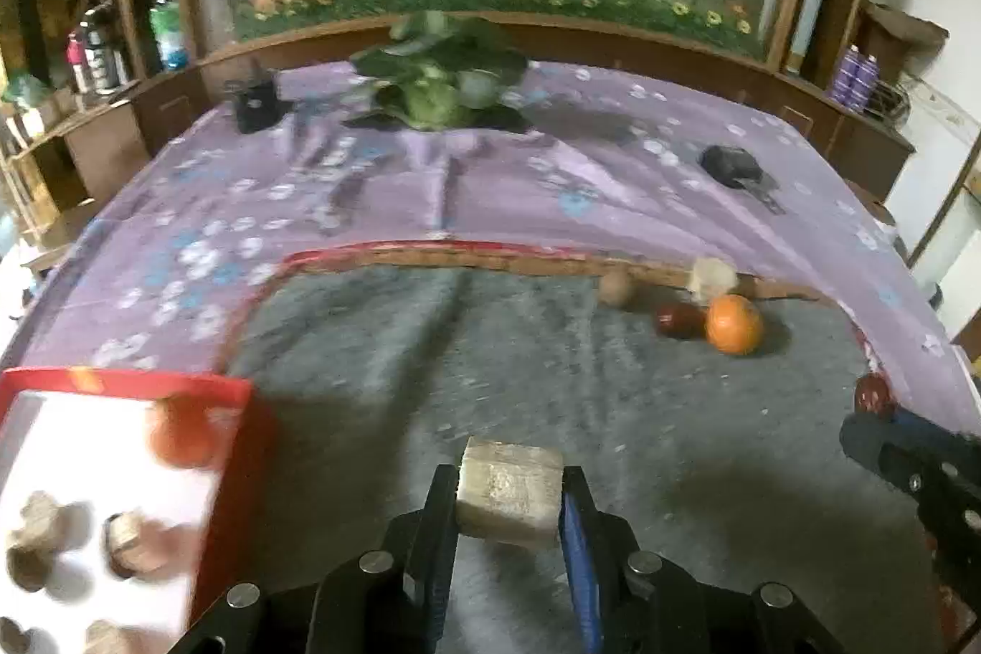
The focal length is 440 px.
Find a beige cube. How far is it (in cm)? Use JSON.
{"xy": [510, 485], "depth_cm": 10.6}
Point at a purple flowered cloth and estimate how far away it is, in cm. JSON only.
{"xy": [605, 171], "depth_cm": 31.6}
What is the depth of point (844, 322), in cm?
22.8
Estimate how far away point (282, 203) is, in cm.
29.1
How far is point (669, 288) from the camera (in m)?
0.241
